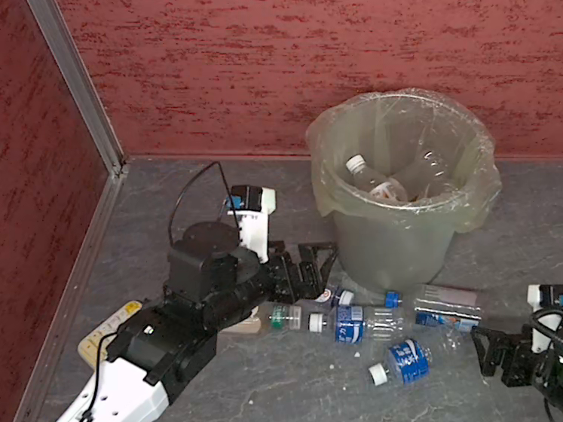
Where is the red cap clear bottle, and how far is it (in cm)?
(428, 173), 96.5 cm
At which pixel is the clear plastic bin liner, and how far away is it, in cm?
(399, 148), 101.4 cm
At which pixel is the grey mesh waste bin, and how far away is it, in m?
(399, 175), 1.030 m
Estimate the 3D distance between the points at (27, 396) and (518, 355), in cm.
83.3
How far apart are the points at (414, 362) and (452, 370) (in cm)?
9.1
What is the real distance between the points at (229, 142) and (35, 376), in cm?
60.2
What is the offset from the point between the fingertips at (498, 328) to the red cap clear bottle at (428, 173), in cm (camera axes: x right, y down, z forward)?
-8.9, -24.7, 13.0
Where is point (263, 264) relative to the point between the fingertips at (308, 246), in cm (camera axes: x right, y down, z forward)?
-4.6, 1.6, -9.6
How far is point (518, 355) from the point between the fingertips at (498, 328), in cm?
11.0
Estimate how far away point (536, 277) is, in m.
1.054
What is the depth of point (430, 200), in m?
0.781
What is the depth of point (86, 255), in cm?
114.4
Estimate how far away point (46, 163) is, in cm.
101.9
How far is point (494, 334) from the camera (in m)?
0.740
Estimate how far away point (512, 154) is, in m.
1.269
